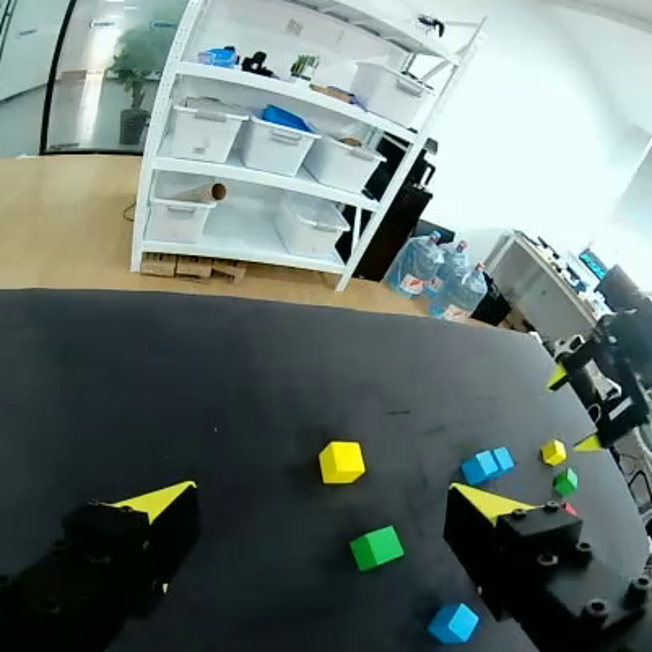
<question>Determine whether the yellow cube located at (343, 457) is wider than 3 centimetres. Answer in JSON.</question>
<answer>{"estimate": true}</answer>
